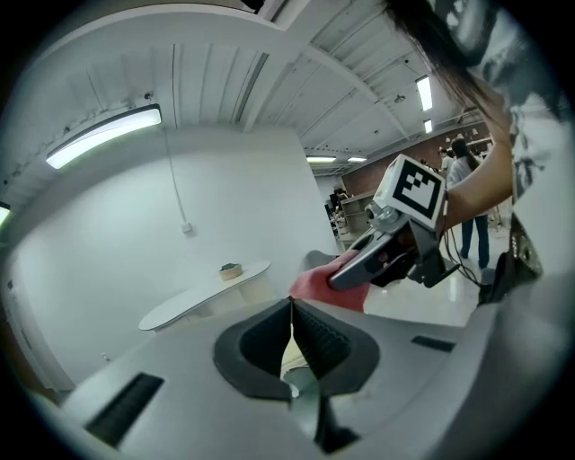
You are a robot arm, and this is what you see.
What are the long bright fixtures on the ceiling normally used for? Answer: Lighting the room
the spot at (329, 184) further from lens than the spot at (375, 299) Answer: yes
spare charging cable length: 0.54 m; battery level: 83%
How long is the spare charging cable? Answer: 0.54 m
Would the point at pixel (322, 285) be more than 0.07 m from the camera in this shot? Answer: yes
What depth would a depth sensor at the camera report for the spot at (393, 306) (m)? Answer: 1.25
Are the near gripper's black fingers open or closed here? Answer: They look closed or nearly closed, with the tips together.
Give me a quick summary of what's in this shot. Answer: A fisheye view over black gripper fingers shows a grey surface, a second hand-held device with a black-and-white square marker, a curved white table by a white wall, and people in the background of a large room.
